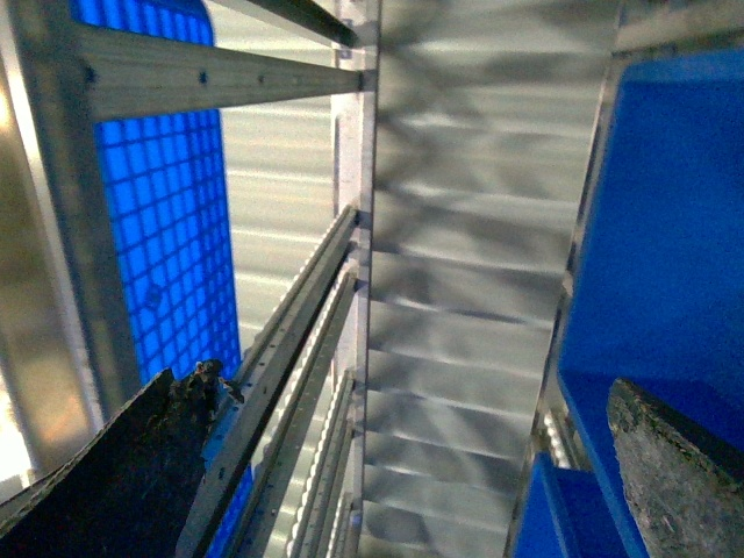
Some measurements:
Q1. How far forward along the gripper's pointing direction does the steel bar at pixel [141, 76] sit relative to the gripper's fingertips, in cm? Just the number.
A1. 15.8

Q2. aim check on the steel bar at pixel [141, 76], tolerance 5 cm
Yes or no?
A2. no

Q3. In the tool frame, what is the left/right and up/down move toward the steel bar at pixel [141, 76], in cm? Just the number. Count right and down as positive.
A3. [-11.6, -4.7]

